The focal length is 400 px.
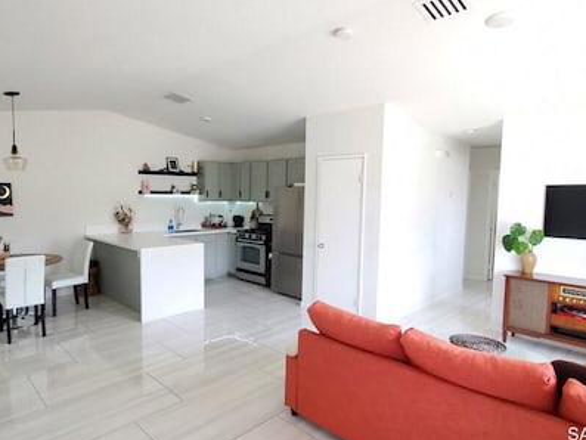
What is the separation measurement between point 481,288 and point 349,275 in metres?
3.16

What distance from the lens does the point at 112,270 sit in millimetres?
5335

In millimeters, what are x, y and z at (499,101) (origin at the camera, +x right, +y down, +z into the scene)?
(1984, -1161, 4228)

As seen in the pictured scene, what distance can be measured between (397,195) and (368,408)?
114 inches

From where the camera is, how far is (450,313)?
5.41 m

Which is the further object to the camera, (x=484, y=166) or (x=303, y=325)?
(x=484, y=166)

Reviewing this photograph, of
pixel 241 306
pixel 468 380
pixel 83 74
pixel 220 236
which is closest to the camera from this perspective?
pixel 468 380

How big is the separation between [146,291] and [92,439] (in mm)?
2330

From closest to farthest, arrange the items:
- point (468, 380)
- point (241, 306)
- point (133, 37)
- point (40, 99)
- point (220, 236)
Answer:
point (468, 380), point (133, 37), point (40, 99), point (241, 306), point (220, 236)

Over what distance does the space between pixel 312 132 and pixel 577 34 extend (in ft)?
8.75

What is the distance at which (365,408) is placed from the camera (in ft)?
7.53

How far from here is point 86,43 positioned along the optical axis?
9.04 ft

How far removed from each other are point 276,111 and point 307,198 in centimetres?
114

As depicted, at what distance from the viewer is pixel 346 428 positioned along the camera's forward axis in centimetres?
241

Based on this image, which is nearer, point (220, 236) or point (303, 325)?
point (303, 325)

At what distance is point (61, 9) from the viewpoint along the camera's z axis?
7.21 ft

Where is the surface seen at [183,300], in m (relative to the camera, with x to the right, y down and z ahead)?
(-1.40, 1.02, 4.99)

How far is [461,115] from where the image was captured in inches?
188

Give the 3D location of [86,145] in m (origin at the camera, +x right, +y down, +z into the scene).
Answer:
(-3.03, -1.09, 5.60)

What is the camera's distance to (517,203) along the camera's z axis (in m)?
4.63

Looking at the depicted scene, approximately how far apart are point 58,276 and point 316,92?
12.2 ft

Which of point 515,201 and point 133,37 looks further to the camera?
point 515,201

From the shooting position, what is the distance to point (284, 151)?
6.89 m
